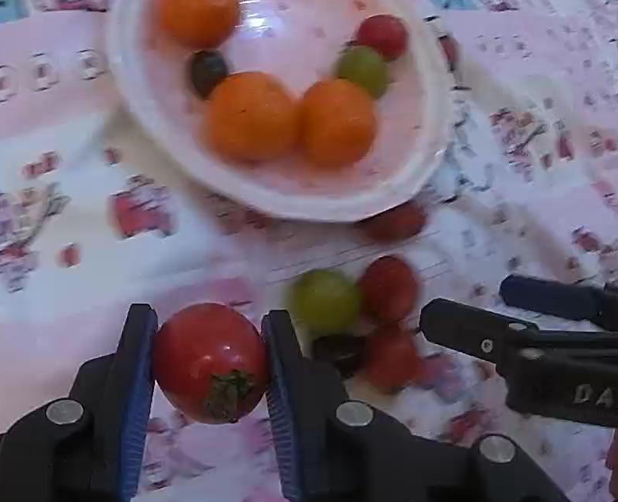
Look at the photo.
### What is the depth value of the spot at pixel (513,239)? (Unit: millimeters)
Maybe 284 millimeters.

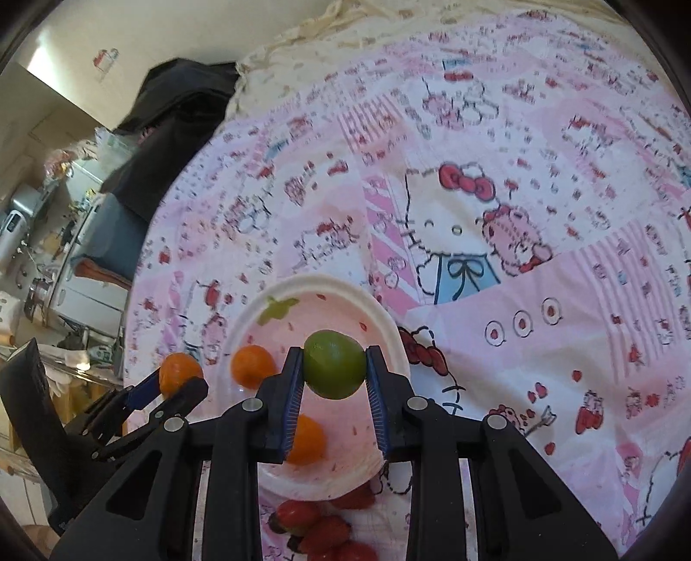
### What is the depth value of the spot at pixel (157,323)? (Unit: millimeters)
Maybe 344 millimeters.

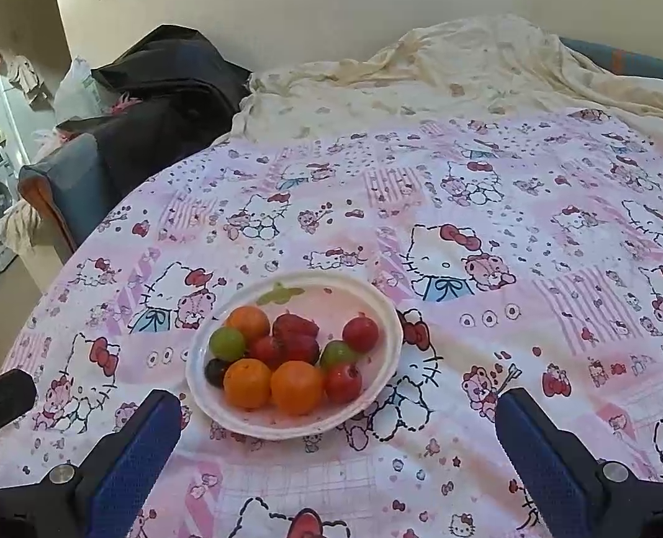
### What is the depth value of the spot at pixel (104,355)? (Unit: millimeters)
Maybe 353 millimeters.

